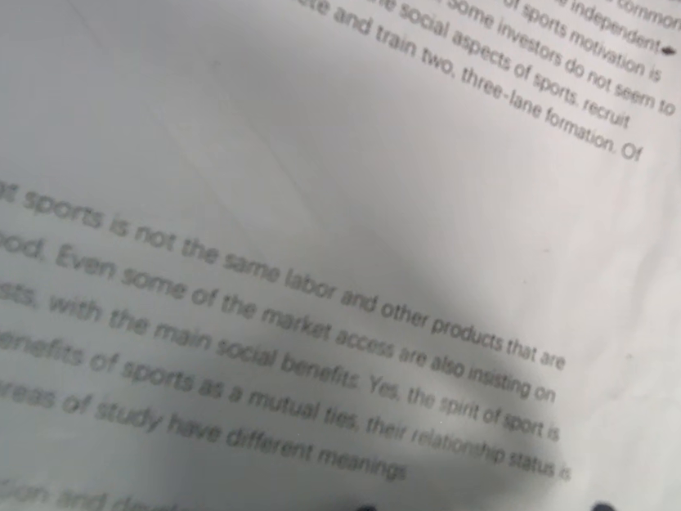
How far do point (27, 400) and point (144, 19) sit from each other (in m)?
0.056

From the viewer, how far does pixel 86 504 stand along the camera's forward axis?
9.9cm

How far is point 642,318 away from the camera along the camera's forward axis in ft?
0.345

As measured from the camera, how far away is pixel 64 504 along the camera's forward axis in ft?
0.323

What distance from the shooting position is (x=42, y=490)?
9.8cm

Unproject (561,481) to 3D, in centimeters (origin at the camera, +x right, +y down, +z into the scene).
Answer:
(4.5, 4.3, 10.6)

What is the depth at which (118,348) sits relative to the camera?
9.8 centimetres

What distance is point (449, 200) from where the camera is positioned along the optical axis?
101 millimetres

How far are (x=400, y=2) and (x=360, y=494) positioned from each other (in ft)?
0.272

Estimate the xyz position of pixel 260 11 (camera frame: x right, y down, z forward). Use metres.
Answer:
(-0.012, -0.038, 0.096)

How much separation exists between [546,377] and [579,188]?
0.118 ft

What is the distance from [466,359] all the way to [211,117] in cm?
5.9

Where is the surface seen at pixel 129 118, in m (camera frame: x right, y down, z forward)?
(-0.031, -0.020, 0.096)

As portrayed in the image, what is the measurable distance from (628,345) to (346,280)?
60 millimetres

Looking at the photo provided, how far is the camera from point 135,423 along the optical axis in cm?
9.9

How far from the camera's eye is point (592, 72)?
0.102 metres

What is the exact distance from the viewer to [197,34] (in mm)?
96
